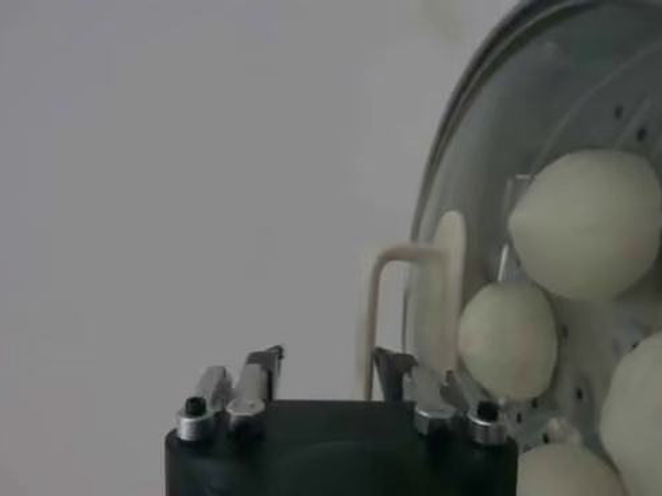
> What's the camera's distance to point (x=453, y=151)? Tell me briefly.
The z-distance from the camera to point (x=453, y=151) is 28.4 cm.
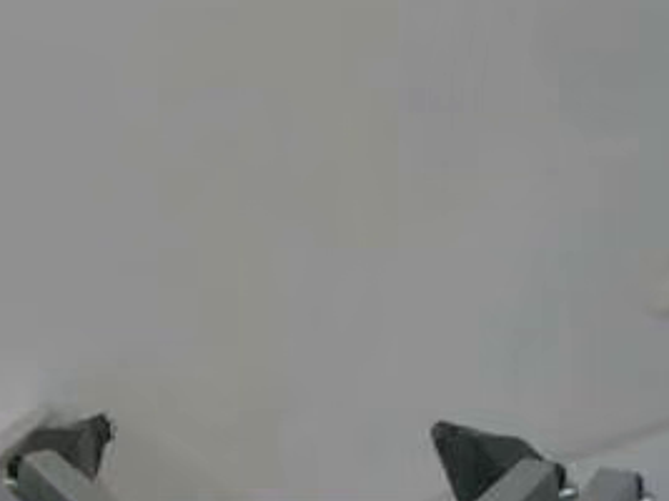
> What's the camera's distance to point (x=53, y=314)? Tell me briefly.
The z-distance from the camera to point (x=53, y=314) is 76.6 cm.
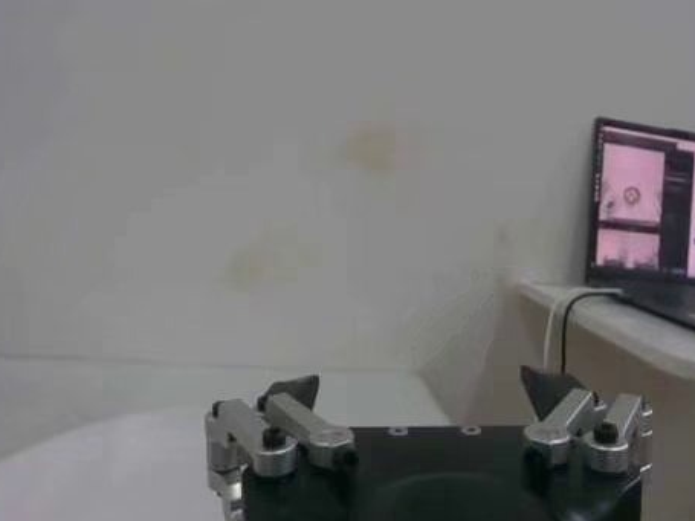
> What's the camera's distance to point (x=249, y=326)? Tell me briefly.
The z-distance from the camera to point (x=249, y=326) is 72.1 cm.
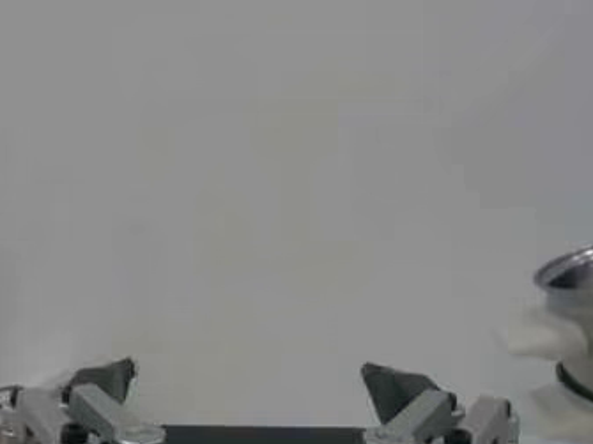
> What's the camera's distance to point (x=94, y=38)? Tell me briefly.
The z-distance from the camera to point (x=94, y=38) is 74.8 cm.
